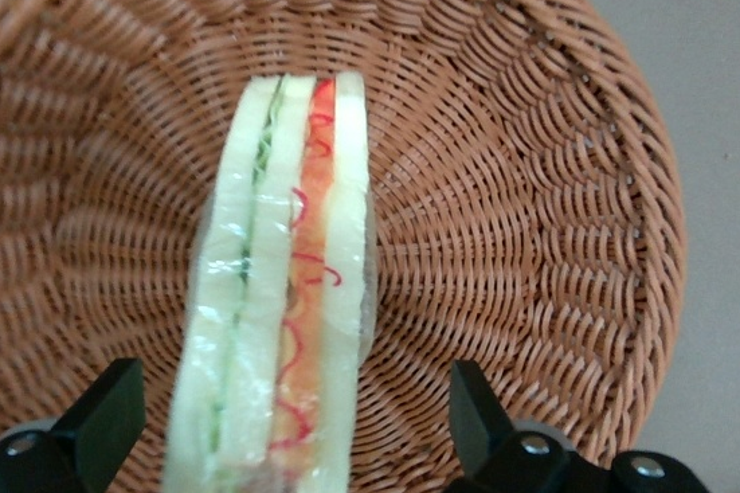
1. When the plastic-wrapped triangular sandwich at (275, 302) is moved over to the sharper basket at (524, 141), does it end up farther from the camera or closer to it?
Farther
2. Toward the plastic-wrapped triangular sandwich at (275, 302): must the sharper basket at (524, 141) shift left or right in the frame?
Left
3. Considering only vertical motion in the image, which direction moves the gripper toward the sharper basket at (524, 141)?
Up
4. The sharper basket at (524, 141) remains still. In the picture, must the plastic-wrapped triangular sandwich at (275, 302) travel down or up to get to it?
Up
